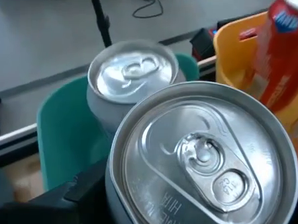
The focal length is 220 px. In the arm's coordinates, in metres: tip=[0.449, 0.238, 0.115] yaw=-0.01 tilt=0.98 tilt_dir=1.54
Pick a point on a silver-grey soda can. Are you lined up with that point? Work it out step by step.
Silver-grey soda can: pixel (203, 159)
Spot straight below the gripper: (191, 159)
Error right in the picture ≈ -0.001 m
Error up in the picture ≈ -0.017 m
Picture right, in the arm's axes = (cos(yaw), sin(yaw)) = (cos(-0.01), sin(-0.01)) = (1.000, -0.010)
Picture up, in the arm's axes = (-sin(yaw), cos(yaw)) = (0.010, 1.000)
Move = error right · picture right + error up · picture up = -0.001 · (1.000, -0.010) + (-0.017) · (0.010, 1.000) = (-0.001, -0.017) m
Goal = tip + move = (0.449, 0.238) + (-0.001, -0.017) = (0.448, 0.221) m
Length of the move = √((-0.001)² + (-0.017)²) = 0.017 m
Lined up (within 0.02 m)? 0.017 < 0.02, so yes
